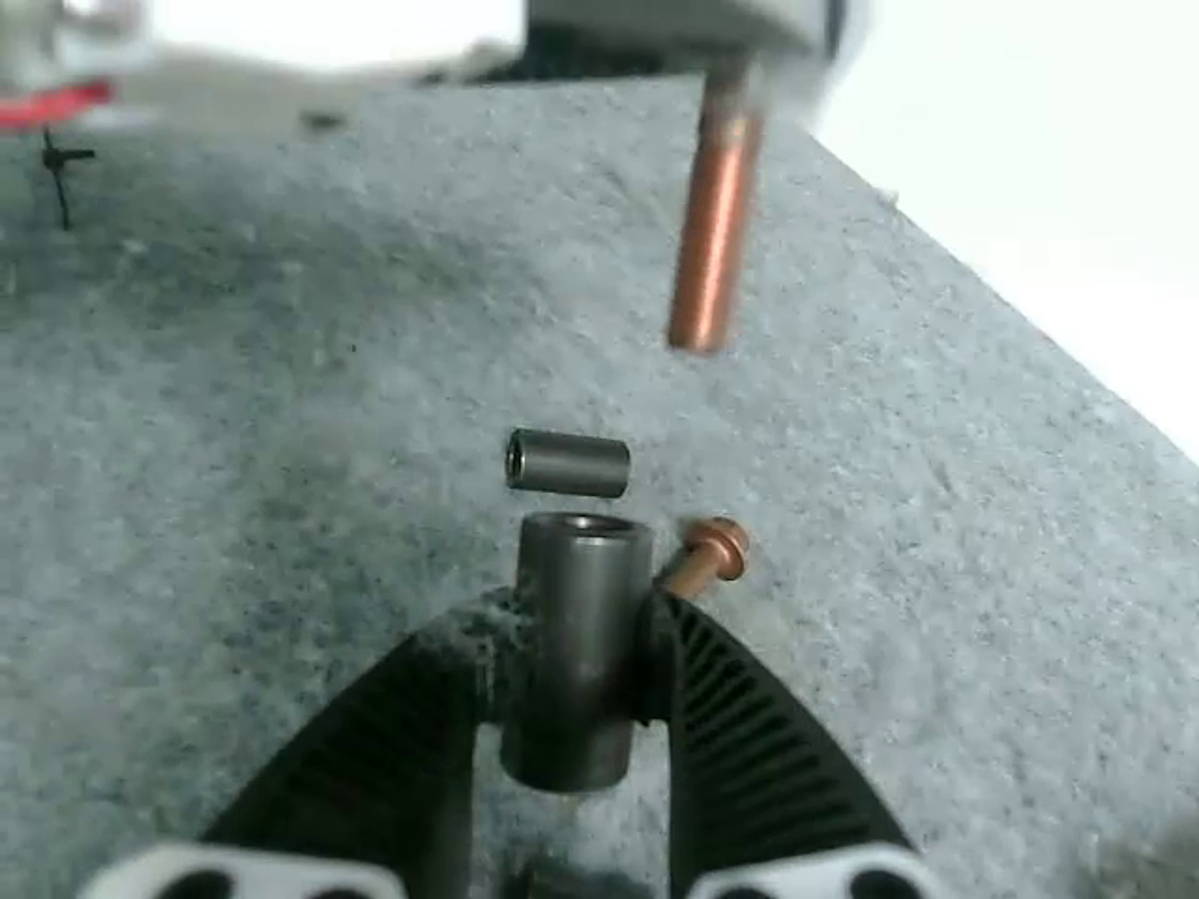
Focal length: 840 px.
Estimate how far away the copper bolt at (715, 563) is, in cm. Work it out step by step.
True size ≈ 1.7 cm
Endpoints: (688, 551), (741, 575)
Apparent size = √((741 - 688)² + (575 - 551)²) = 58 px
Distance from the camera = focal length · true size / apparent size = 840 · 1.7 / 58 = 24.6 cm
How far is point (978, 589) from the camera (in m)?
0.284
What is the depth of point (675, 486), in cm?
26.2
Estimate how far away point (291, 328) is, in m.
0.242
